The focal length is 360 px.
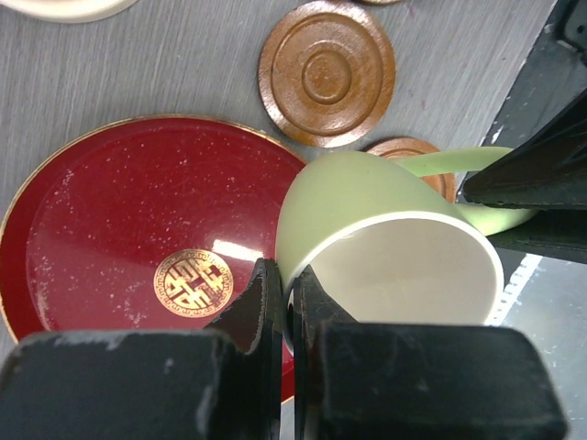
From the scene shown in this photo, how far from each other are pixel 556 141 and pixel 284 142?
0.209 metres

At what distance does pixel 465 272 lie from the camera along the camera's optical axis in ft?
0.476

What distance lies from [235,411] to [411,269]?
151 millimetres

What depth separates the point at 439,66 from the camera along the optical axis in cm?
29.9

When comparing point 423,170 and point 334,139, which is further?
point 334,139

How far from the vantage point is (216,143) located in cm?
29.1

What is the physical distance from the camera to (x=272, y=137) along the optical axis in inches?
11.76

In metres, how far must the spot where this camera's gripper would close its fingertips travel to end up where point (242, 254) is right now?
0.182

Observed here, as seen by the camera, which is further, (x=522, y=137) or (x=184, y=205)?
(x=522, y=137)

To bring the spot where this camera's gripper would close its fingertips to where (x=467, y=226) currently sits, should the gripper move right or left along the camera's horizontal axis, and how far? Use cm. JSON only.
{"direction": "right", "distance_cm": 5.9}

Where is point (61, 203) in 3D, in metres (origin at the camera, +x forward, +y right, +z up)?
(0.289, -0.189, 0.015)

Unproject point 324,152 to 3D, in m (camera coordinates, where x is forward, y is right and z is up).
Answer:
(0.309, 0.026, 0.059)

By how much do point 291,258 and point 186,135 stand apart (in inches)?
7.92

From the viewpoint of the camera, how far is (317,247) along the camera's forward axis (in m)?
0.112

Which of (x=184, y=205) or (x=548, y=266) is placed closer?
(x=184, y=205)

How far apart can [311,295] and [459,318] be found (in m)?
0.082

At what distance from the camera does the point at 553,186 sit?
107mm

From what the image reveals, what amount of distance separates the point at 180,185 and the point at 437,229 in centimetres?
21.3

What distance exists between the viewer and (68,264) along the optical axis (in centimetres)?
30.7

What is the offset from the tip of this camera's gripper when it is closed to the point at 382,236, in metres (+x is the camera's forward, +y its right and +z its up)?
(0.037, 0.049, 0.010)

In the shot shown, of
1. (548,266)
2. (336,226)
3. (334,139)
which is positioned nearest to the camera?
(336,226)

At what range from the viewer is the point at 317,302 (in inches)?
3.72

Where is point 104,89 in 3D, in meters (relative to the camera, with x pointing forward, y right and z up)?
(0.270, -0.144, 0.101)

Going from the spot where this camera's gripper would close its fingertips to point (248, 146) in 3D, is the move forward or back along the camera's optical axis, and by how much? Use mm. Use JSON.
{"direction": "forward", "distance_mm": 145}

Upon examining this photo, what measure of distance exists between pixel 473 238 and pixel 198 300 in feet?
0.882

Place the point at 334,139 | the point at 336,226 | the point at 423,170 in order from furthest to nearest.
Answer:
the point at 334,139 > the point at 423,170 > the point at 336,226

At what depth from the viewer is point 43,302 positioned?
0.315 metres
